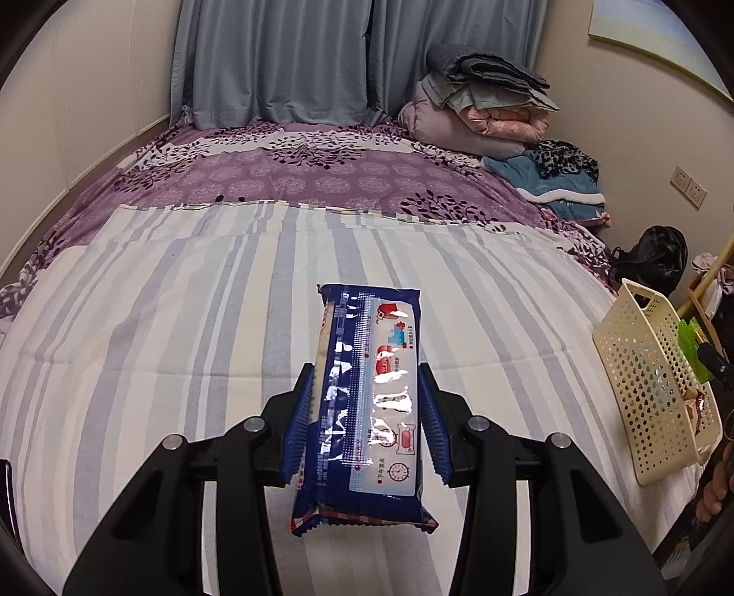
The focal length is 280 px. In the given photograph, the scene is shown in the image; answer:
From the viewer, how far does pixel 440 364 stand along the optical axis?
0.274m

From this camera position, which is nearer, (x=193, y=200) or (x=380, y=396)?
(x=380, y=396)

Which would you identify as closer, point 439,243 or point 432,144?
point 439,243

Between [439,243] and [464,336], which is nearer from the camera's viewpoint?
[464,336]

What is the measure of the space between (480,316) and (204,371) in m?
0.318

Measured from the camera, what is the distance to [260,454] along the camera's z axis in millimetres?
67

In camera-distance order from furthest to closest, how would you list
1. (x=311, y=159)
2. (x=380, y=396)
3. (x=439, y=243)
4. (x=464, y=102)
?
(x=464, y=102), (x=311, y=159), (x=439, y=243), (x=380, y=396)

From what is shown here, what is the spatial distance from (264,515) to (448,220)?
0.711 m

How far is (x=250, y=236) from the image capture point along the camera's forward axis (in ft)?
1.363

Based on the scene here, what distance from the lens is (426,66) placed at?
107.1 cm

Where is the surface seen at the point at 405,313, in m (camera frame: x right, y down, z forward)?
(0.019, 0.006, 0.130)

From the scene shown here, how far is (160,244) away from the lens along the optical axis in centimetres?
38.2

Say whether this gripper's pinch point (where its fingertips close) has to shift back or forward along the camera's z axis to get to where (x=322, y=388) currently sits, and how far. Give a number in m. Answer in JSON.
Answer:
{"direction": "back", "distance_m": 0.025}

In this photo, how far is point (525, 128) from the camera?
0.951m

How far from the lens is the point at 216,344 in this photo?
0.835 ft

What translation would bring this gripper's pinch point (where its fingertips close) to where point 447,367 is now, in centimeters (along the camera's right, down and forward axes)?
(8.4, 3.3, 14.1)

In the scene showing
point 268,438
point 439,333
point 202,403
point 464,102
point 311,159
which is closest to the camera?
point 268,438

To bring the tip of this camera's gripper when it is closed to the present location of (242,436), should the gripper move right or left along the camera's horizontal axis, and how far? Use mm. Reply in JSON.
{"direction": "left", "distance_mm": 35}

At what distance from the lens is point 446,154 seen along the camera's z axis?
105.4 centimetres

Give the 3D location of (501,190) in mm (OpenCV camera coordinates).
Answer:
(492, -393, 870)

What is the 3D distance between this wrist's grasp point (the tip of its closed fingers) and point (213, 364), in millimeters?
180

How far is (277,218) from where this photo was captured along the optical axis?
1.771 ft

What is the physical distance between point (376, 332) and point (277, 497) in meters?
0.158

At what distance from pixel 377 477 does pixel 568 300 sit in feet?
1.520

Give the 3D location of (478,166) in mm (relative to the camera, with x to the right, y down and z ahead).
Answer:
(472, -555, 1007)

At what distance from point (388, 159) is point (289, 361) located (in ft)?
2.852

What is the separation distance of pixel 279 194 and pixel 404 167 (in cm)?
46.8
